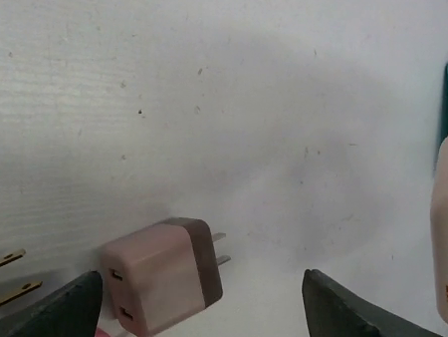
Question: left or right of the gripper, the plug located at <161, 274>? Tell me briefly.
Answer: To reach the plug located at <161, 274>, the hand has to go left.

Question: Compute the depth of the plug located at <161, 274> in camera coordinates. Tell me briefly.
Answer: In camera coordinates, the plug located at <161, 274> has a depth of 0.159 m.

